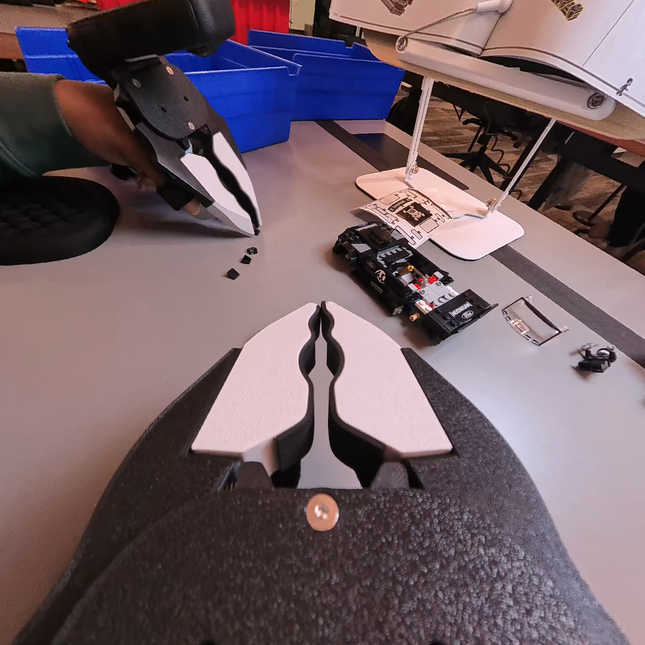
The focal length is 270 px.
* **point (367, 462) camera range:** 3 in
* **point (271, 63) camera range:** 17 in
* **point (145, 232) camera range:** 11 in
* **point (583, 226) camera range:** 83 in
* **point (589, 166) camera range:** 47 in
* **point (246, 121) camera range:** 16 in
